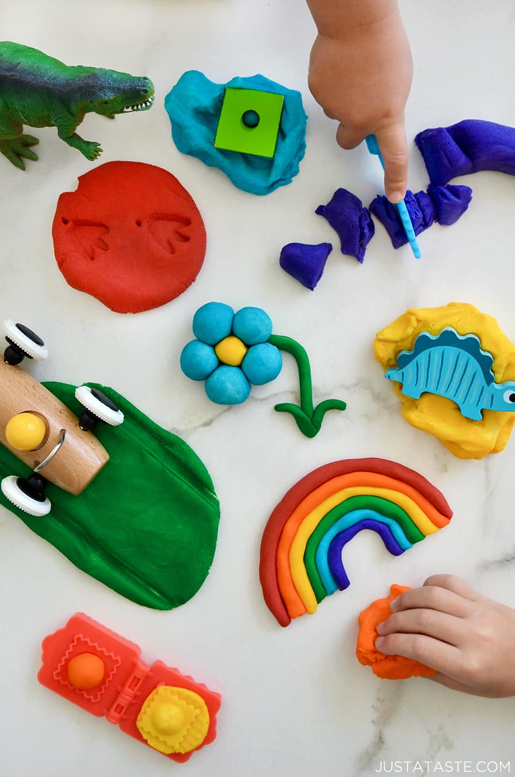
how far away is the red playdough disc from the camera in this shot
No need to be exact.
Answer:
Roughly 497 millimeters from the viewpoint.
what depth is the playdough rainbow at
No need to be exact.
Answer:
Roughly 498 millimeters from the viewpoint.
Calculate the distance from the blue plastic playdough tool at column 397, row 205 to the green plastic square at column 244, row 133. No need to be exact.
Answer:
86 millimeters or so.
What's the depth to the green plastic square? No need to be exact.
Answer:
Approximately 489 millimeters.
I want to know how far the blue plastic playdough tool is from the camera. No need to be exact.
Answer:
487 millimeters, roughly.
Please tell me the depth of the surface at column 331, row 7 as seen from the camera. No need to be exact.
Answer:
About 449 millimeters.
